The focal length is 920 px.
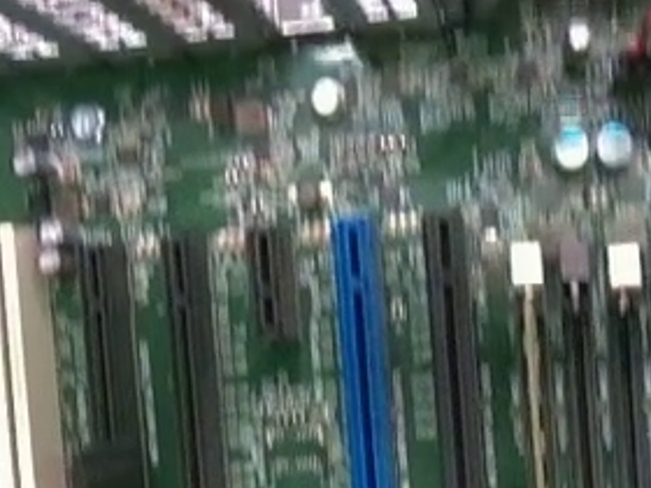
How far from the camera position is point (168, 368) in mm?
225

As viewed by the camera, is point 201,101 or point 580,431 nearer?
point 580,431

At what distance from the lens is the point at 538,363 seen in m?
0.203

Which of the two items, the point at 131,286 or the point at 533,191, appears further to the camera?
the point at 131,286

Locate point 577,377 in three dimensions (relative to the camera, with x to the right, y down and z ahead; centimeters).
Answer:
(5.7, 3.0, 20.1)

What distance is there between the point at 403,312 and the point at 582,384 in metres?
0.045

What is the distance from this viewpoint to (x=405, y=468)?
211 millimetres

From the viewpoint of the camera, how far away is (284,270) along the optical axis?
0.707ft

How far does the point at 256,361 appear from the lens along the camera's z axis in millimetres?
222

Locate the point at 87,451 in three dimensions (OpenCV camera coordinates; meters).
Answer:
(-0.050, 0.045, 0.202)

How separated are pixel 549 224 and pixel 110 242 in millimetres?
104

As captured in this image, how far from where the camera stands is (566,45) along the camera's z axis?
8.06 inches

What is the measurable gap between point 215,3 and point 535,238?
0.085 meters

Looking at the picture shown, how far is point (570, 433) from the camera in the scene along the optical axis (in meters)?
0.201

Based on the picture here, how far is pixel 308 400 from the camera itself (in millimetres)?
218

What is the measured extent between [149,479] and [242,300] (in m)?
0.049
